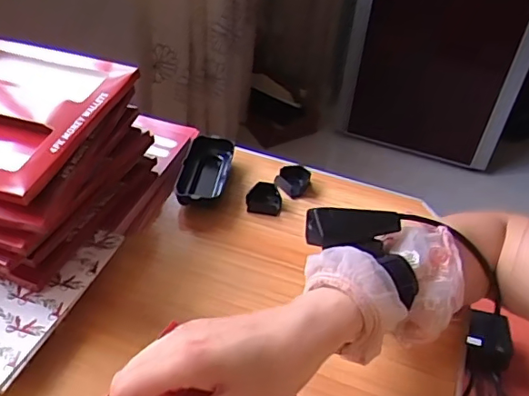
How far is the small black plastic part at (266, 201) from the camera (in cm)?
59.7
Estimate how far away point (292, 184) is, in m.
0.617
